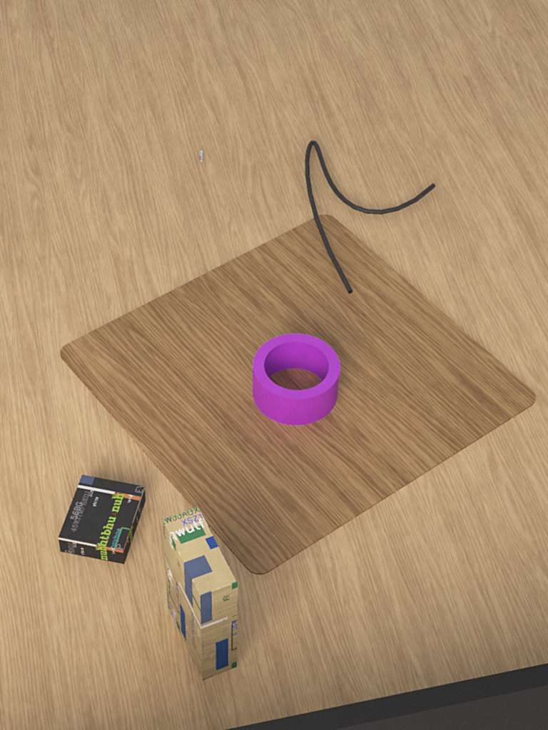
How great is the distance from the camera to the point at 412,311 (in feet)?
5.83

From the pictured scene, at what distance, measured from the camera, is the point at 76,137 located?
6.536 feet

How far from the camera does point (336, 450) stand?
162.7 centimetres

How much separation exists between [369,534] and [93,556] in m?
0.30

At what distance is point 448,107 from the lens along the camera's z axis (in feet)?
6.75

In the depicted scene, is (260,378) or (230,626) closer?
(230,626)

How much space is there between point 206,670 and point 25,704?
7.22 inches

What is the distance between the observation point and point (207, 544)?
1.35m

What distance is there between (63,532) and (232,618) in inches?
9.61

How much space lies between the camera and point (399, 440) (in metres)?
1.64

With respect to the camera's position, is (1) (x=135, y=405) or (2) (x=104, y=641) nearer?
(2) (x=104, y=641)

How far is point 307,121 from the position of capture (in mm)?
2027

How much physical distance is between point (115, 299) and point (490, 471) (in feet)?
1.71

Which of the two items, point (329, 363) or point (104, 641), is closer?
point (104, 641)

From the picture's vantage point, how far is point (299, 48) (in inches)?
84.38

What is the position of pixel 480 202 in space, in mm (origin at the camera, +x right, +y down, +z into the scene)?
(281, -222, 1921)

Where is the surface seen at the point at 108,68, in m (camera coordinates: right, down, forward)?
(-0.246, -0.442, 2.100)
